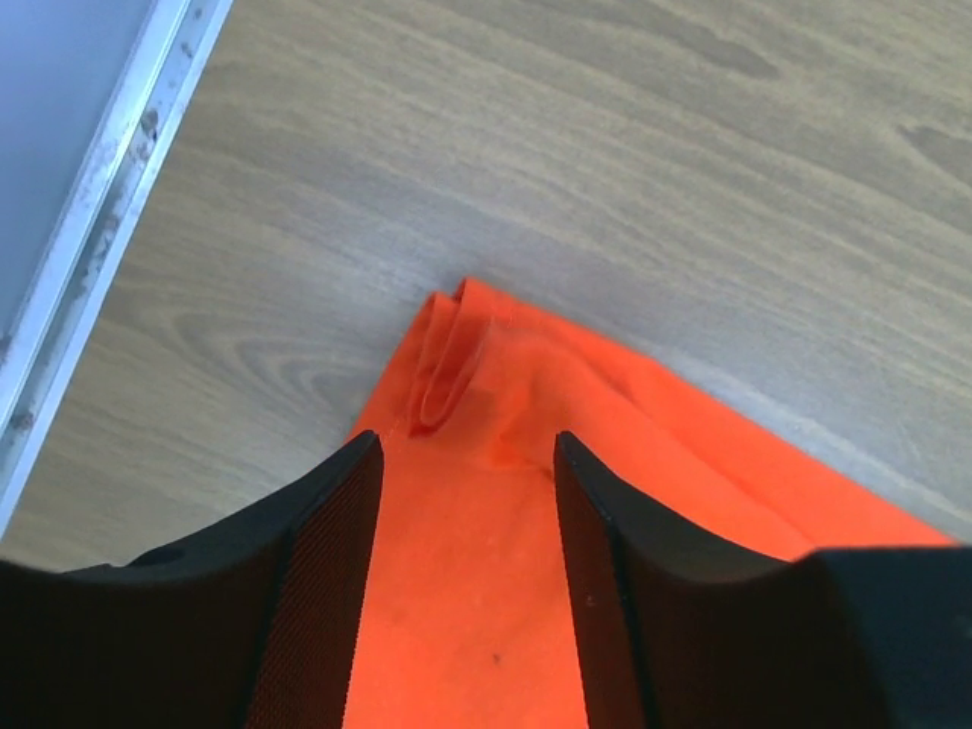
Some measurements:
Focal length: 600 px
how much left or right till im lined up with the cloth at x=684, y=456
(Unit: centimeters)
7.4 cm to the right
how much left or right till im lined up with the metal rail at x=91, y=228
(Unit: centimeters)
13.8 cm to the left
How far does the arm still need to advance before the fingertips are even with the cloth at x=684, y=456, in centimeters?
2.7 cm
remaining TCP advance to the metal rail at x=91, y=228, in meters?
0.094 m
